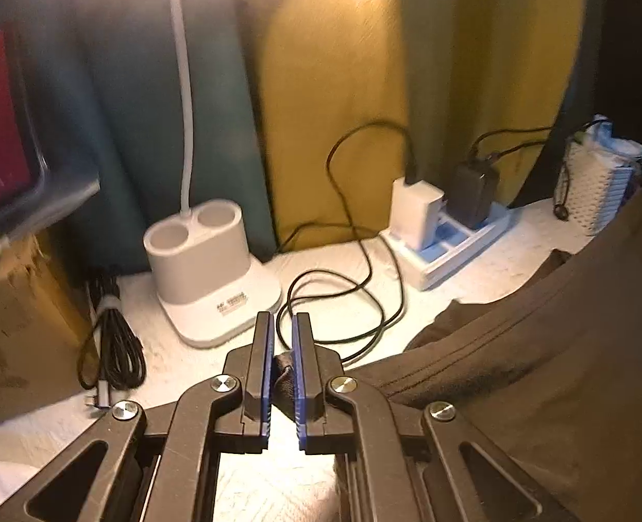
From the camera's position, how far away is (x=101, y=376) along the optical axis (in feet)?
0.607

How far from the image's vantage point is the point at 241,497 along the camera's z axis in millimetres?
154

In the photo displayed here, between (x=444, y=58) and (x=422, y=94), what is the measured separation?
0.163 ft

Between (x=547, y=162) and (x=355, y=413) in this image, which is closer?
(x=355, y=413)

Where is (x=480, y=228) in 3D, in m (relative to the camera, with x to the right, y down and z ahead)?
(0.183, -0.034, 0.327)

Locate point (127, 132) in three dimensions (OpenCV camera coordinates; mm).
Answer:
(-145, -97, 193)

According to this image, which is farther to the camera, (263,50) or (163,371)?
(163,371)

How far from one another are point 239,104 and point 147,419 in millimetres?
214

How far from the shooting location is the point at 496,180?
294 mm

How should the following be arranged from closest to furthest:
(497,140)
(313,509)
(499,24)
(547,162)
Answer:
(313,509), (499,24), (497,140), (547,162)

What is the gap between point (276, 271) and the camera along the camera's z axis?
0.312m

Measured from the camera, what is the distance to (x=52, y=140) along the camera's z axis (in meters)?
0.150

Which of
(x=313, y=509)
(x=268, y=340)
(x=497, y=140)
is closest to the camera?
(x=268, y=340)

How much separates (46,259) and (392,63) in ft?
0.923

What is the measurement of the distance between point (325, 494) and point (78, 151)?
0.293m

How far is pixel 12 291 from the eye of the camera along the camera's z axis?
11.7 centimetres

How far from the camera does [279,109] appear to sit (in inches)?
8.99

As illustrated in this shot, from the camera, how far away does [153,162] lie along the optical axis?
0.219 m

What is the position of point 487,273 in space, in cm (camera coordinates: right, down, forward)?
(18.0, 1.6, 31.0)

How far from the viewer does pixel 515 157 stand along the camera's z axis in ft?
1.101

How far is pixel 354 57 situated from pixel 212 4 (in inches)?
4.20

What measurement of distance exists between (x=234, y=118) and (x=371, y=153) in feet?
0.400

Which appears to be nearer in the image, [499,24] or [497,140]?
[499,24]
